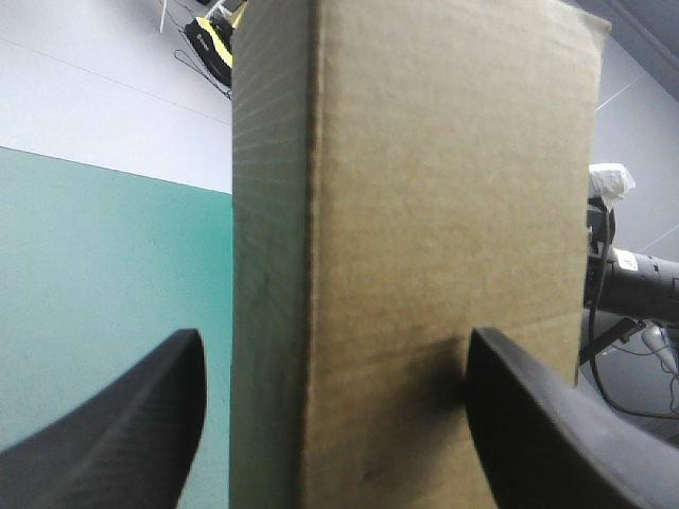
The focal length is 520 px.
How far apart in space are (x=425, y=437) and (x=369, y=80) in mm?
79

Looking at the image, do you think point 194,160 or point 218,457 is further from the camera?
point 194,160

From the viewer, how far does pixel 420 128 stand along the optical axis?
0.110 metres

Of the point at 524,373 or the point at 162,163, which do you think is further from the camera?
the point at 162,163

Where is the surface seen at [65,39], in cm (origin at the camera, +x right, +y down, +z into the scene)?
(-133.8, -93.6, 262.6)

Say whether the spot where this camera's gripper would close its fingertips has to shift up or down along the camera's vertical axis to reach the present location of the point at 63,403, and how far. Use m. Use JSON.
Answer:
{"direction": "down", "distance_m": 0.125}

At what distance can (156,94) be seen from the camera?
2985 mm

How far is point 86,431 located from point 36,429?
17.44 inches

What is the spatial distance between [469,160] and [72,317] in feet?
1.744

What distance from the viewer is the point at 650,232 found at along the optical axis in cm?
253.2

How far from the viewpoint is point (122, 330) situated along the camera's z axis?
58.4 cm

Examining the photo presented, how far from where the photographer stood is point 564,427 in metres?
0.078

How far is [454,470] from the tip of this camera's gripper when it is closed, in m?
0.037

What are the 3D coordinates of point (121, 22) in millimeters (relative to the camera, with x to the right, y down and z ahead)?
(-1330, -1281, 3294)

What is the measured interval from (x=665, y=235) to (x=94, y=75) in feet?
9.340

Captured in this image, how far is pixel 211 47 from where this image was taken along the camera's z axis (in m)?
3.987

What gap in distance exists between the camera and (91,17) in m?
3.025

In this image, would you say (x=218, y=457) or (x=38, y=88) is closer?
(x=218, y=457)

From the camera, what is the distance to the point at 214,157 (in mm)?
3047

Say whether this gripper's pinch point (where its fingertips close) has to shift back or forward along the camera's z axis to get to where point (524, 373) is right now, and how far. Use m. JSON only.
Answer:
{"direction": "back", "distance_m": 0.026}

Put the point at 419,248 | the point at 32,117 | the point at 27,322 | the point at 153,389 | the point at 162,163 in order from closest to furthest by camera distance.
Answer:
the point at 153,389 < the point at 419,248 < the point at 27,322 < the point at 32,117 < the point at 162,163

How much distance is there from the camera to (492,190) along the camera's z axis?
125 mm

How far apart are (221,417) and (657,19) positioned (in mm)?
3071

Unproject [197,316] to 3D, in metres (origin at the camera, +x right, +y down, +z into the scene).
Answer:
(-0.183, 0.117, 0.699)

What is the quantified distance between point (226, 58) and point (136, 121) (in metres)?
1.517

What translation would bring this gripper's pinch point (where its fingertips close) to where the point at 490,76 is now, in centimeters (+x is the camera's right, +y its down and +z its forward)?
(3.4, -6.6, 0.1)

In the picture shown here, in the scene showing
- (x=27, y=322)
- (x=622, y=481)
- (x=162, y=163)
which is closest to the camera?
(x=622, y=481)
